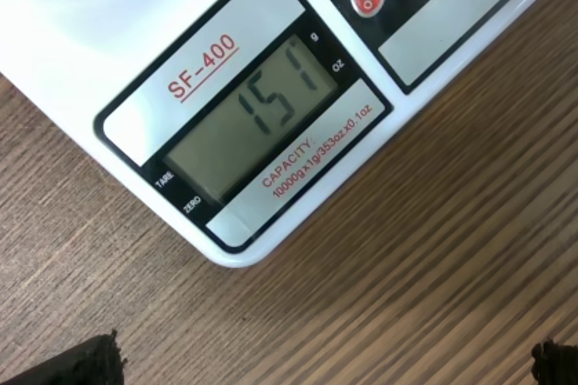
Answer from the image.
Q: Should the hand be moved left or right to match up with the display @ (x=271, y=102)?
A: left
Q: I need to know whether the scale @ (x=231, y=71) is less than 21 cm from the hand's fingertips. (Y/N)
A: Y
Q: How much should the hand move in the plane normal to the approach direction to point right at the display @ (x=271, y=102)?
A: left 0.020 m; up 0.042 m
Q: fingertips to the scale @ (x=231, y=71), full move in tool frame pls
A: left 0.030 m; up 0.051 m; forward 0.058 m
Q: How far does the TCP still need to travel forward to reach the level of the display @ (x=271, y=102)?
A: 0.059 m
